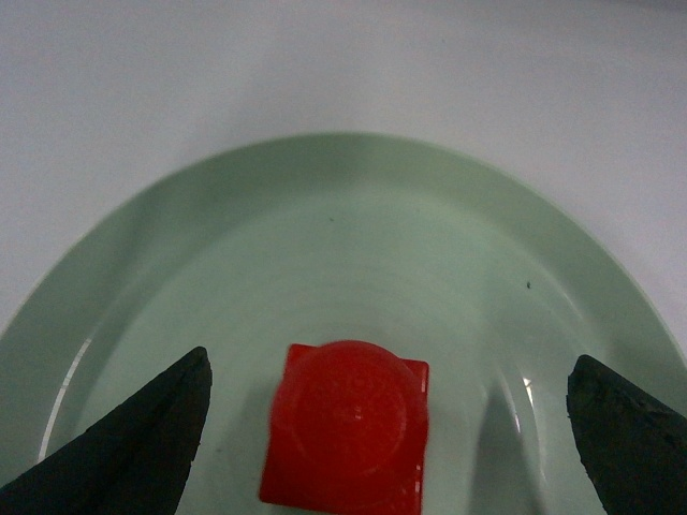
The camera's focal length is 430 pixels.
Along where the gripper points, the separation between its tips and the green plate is 5.6 cm.
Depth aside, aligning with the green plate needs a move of 0.3 cm right and 0.3 cm up.
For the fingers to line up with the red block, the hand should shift 0.9 cm left.
